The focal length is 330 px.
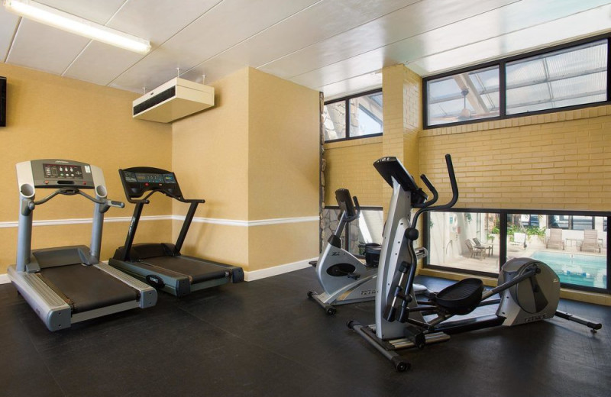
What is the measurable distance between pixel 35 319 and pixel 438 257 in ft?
16.2

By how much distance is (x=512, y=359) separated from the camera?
242 centimetres

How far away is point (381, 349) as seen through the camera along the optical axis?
2467 millimetres

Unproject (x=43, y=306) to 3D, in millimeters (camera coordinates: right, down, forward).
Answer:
(-2190, 905, 2736)

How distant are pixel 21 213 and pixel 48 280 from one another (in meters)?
0.84

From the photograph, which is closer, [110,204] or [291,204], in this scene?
[110,204]

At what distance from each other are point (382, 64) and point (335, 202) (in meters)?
2.47

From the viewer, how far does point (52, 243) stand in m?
4.79

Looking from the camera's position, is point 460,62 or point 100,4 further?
point 460,62

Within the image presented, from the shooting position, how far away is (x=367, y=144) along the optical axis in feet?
18.0

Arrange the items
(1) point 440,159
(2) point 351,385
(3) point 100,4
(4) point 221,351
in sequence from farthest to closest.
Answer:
(1) point 440,159, (3) point 100,4, (4) point 221,351, (2) point 351,385

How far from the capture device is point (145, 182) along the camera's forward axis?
14.8 feet

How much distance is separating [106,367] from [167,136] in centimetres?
444

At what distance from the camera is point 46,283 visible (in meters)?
3.37

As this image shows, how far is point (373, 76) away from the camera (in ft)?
16.6

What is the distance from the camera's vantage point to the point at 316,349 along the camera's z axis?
260 centimetres

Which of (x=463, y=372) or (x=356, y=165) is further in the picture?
(x=356, y=165)

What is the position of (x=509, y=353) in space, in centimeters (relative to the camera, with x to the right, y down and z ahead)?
(157, 120, 252)

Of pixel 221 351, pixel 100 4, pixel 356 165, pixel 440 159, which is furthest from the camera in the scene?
pixel 356 165

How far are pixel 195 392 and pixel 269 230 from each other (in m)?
2.97

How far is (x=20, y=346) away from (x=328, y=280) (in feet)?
8.95

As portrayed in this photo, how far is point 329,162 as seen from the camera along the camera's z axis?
6004mm

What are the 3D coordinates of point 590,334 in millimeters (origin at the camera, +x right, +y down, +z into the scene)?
(2482, 1186, 2844)
